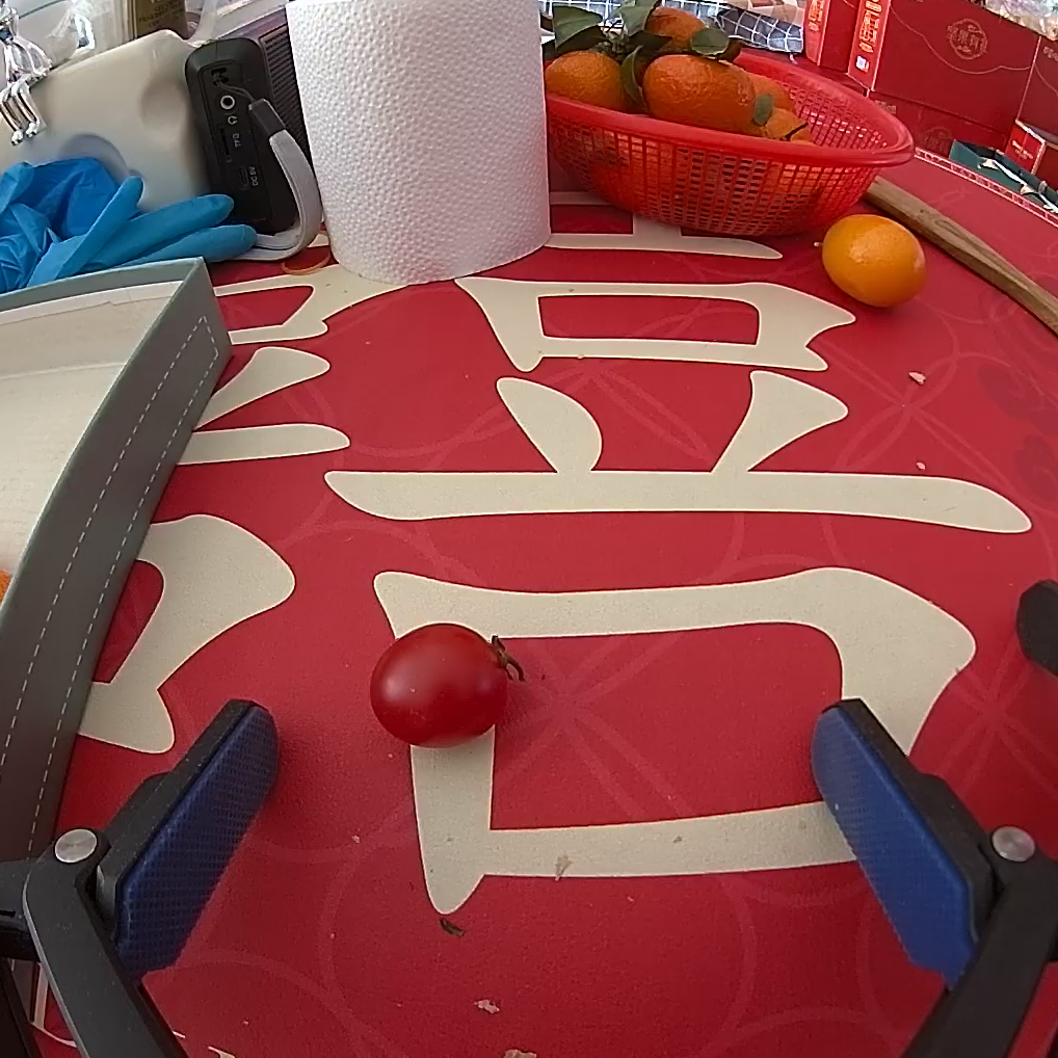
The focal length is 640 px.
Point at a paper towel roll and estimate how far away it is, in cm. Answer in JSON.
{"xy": [417, 74], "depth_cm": 14.2}
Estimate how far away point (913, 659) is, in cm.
12.1
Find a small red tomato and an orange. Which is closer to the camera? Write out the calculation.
Small red tomato: pixel (441, 679), depth ≈ 10.1 cm
Orange: pixel (873, 257), depth ≈ 17.7 cm
Comparison: 10.1 < 17.7
Closer to the camera: small red tomato
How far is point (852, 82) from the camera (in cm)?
100.9
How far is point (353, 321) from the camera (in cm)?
18.7
